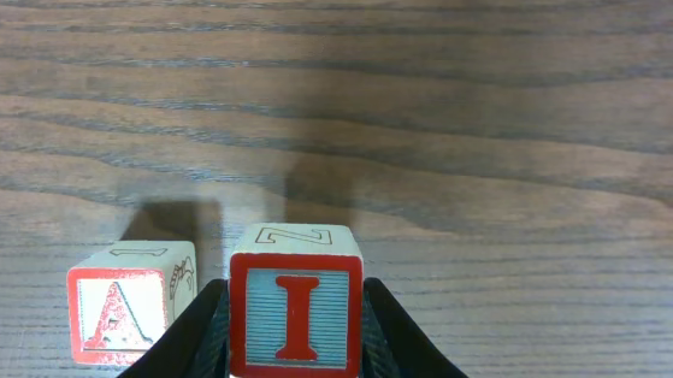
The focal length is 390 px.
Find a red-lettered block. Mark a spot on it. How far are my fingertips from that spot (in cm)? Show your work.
Where the fingertips would meet: pixel (286, 300), depth ≈ 9.5 cm
Red-lettered block: pixel (296, 261), depth ≈ 8.3 cm
Forward = object depth − fingertip depth = 8.3 − 9.5 = -1.2 cm
Right of the fingertips ≈ 0.2 cm
Down from the fingertips ≈ -1.3 cm
Distance = √(forward² + right² + down²) = √((-1.2)² + 0.2² + (-1.3)²) = 1.8 cm
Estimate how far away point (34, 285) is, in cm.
14.7
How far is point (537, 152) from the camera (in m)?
0.133
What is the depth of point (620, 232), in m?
0.133
